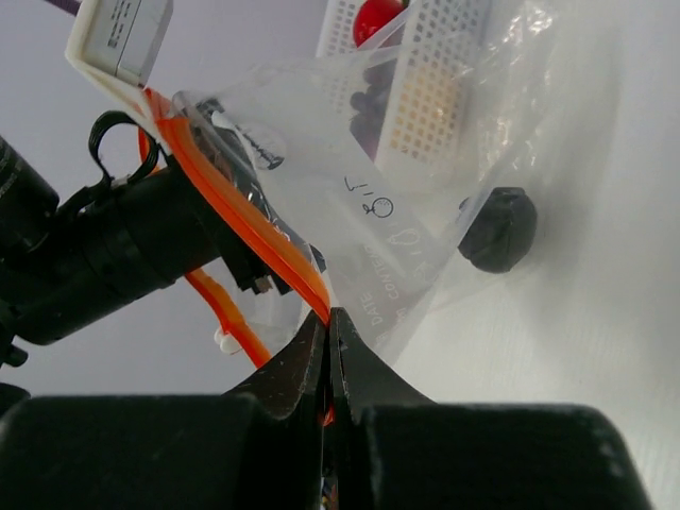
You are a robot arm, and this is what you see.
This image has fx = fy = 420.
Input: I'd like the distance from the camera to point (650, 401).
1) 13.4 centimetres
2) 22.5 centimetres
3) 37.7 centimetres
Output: 2
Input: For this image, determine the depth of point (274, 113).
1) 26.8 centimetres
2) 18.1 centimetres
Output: 2
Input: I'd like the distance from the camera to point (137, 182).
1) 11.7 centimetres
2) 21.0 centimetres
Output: 2
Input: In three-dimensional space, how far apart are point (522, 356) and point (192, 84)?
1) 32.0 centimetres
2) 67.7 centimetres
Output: 2
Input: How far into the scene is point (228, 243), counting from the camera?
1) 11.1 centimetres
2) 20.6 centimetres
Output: 2
